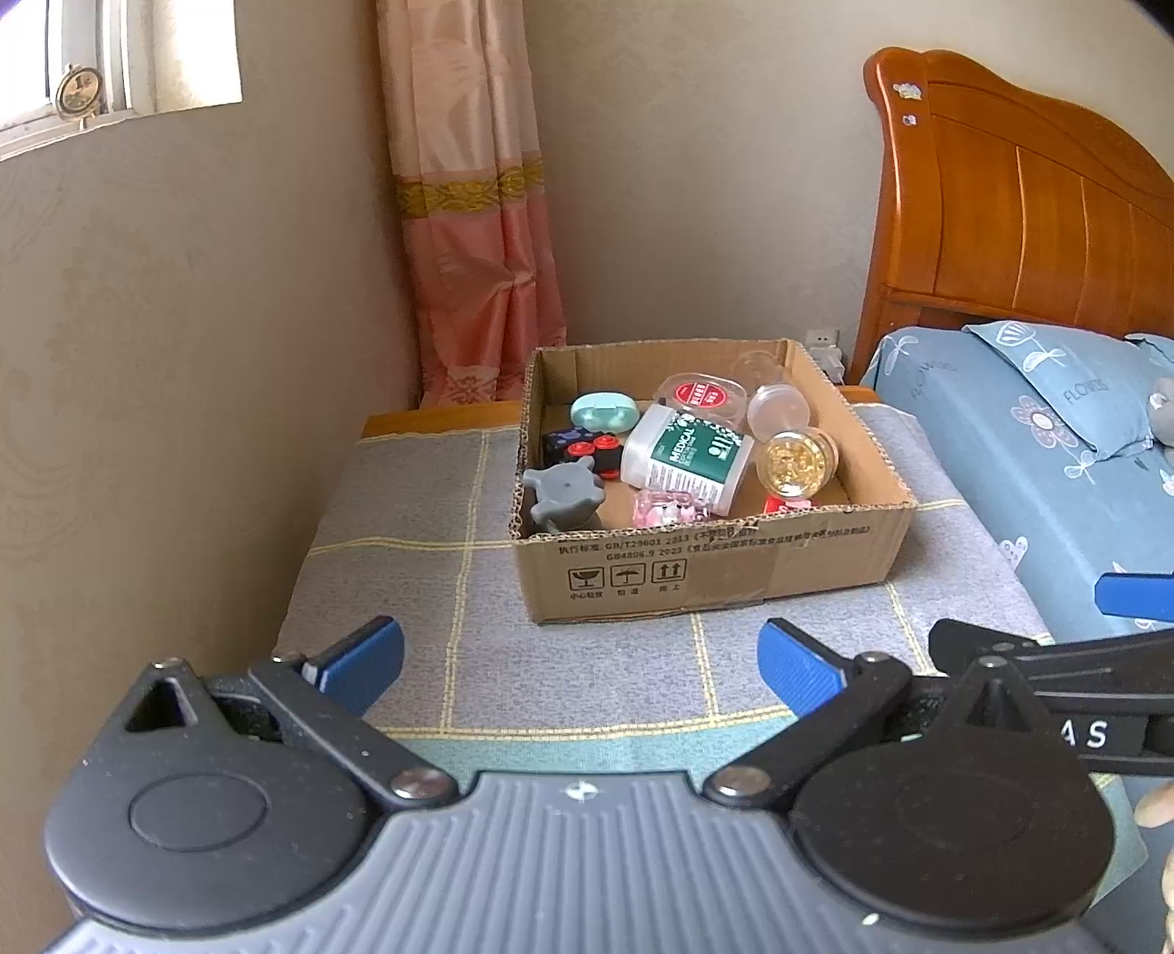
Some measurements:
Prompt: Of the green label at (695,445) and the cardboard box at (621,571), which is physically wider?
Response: The cardboard box

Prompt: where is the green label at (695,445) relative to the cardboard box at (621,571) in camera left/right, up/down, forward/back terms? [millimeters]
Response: Right: 57 millimeters; up: 78 millimeters; forward: 66 millimeters

